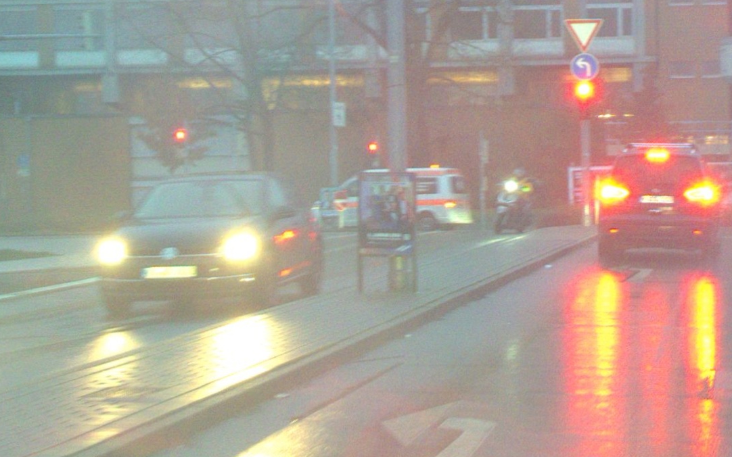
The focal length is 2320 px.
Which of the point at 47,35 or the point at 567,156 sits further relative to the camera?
the point at 567,156

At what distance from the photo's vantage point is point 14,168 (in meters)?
10.5

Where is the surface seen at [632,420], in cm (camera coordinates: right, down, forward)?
(587, 420, 5095)

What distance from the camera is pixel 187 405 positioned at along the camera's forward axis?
1044 cm

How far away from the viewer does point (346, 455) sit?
10.4 meters

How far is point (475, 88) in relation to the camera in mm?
51411

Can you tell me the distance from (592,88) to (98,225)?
41.1 metres

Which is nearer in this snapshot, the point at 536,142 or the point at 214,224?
the point at 214,224

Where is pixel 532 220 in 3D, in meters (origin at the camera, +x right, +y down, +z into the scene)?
(3.69, -0.17, 51.35)

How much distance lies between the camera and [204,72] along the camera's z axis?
1046 cm

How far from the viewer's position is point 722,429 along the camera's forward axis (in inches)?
1991

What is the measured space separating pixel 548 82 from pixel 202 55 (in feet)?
135

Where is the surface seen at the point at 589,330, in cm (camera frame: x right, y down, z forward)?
(495, 226, 5119)

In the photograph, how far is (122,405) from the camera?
412 inches

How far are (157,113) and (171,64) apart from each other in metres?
0.23

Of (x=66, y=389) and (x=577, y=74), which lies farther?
(x=577, y=74)

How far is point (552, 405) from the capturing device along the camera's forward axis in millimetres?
51292

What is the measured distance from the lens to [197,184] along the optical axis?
10566mm

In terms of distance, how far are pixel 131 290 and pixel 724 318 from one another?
135ft

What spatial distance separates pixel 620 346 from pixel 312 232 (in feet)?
135

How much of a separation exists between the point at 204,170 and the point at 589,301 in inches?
1616
